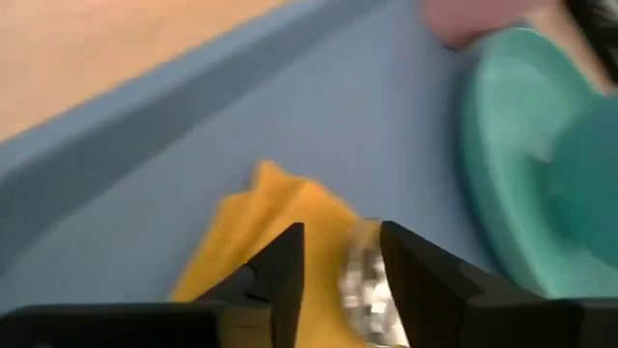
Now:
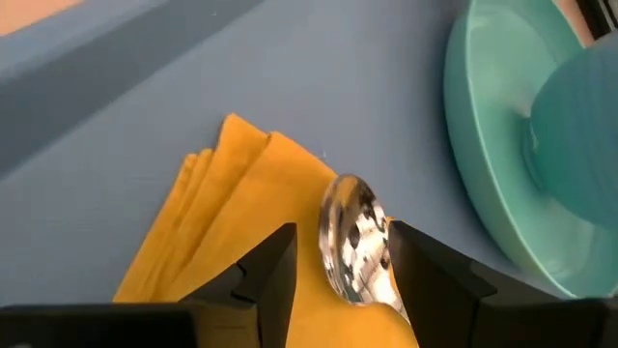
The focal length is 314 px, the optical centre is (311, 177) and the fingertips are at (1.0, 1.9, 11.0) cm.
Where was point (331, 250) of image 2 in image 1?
[355, 292]
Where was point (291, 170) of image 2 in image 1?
[317, 212]
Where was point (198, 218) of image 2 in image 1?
[230, 254]
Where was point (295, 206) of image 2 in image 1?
[320, 246]
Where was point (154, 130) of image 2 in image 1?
[197, 172]
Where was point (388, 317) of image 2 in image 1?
out of view
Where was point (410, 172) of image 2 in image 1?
[432, 218]
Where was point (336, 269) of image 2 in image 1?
[356, 310]
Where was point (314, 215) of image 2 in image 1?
[337, 255]
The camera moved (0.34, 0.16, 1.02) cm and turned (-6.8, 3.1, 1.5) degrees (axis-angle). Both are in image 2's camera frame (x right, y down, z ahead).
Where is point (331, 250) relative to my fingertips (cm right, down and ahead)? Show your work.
Match in image 1: (355, 292)
Lens distortion: small
With the camera's turn undone = (355, 292) rotated by (6.8, -3.1, -1.5) degrees = (339, 250)
Parallax in x = 339 - 331 = 8 px, too small to triangulate
Depth ≈ 11.6 cm
Right of the camera = (x - centre x) × depth / focal length = (331 - 311) × 11.6 / 314 = 0.7 cm
Down from the camera = (y - centre y) × depth / focal length = (250 - 177) × 11.6 / 314 = 2.7 cm
From the fingertips = (right, down, depth) - fingertips = (0.7, 2.7, 11.6) - (1.0, 1.9, 11.0) = (-0.3, 0.8, 0.6) cm
Would closing now pinch that exact spot? yes
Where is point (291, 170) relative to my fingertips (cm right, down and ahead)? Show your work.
Match in image 1: (317, 212)
Lens distortion: small
With the camera's turn undone = (317, 212) rotated by (6.8, -3.1, -1.5) degrees = (300, 175)
Parallax in x = 300 - 291 = 9 px, too small to triangulate
Depth ≈ 12.5 cm
Right of the camera = (x - centre x) × depth / focal length = (291 - 311) × 12.5 / 314 = -0.8 cm
Down from the camera = (y - centre y) × depth / focal length = (170 - 177) × 12.5 / 314 = -0.3 cm
From the fingertips = (right, down, depth) - fingertips = (-0.8, -0.3, 12.5) - (1.0, 1.9, 11.0) = (-1.8, -2.2, 1.5) cm
Would closing now pinch that exact spot? no
